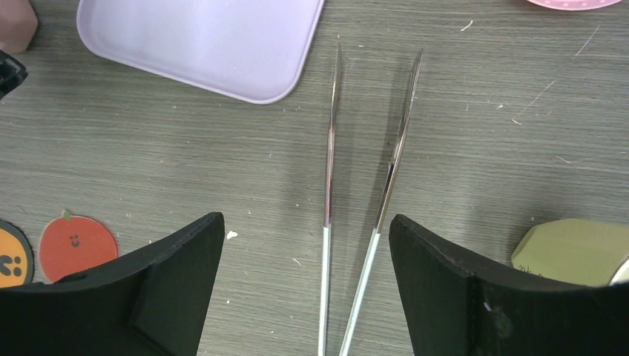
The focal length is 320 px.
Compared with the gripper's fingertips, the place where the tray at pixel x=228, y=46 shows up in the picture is higher.
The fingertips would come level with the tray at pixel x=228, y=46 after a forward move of 0.20 m.
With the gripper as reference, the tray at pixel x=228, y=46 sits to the left.
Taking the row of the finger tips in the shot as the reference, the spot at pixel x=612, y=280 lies below it.
